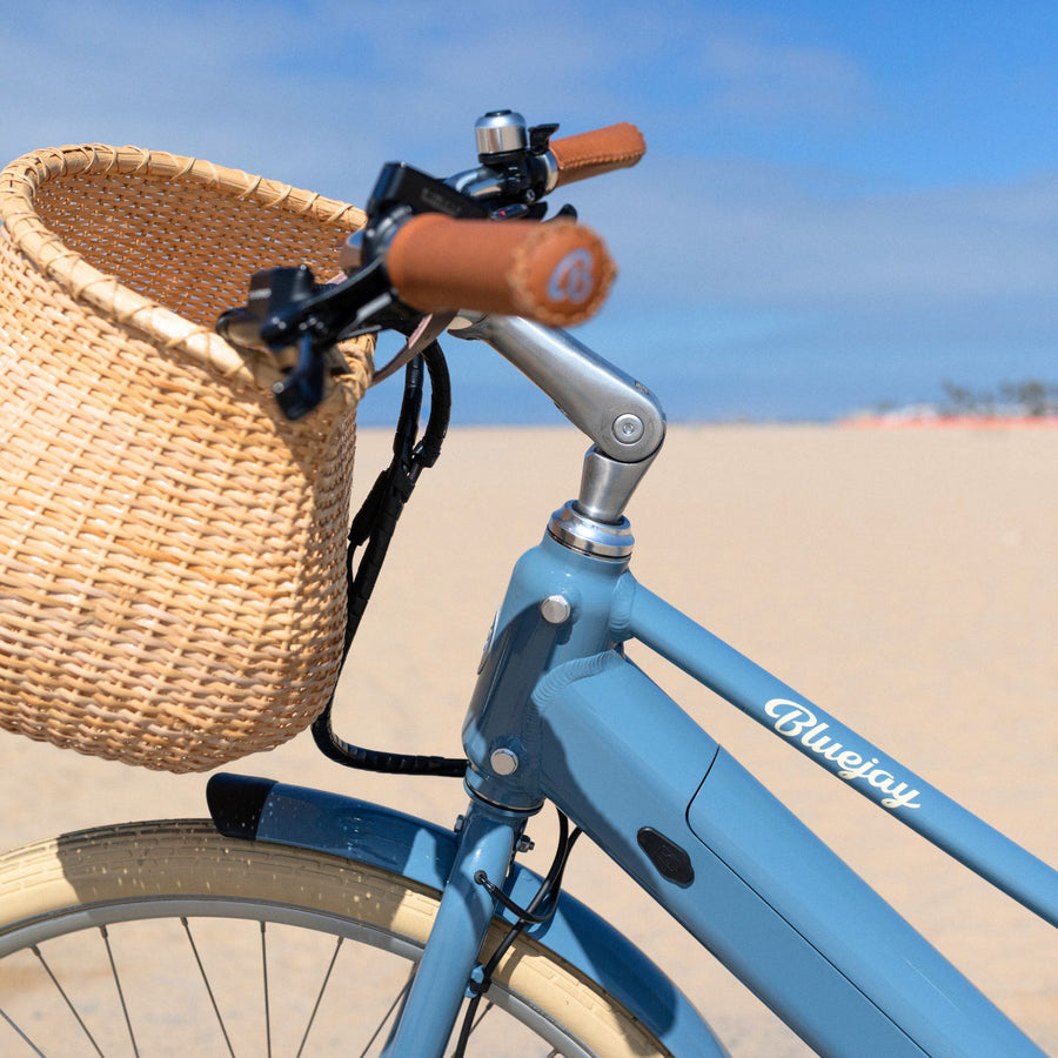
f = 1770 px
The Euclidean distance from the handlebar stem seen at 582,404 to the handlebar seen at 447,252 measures 9 inches.
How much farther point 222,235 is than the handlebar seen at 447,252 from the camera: 17 inches.
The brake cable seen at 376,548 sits 49 inches from the camera.
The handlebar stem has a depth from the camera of 43 inches.
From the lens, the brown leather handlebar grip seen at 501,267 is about 34 inches away.
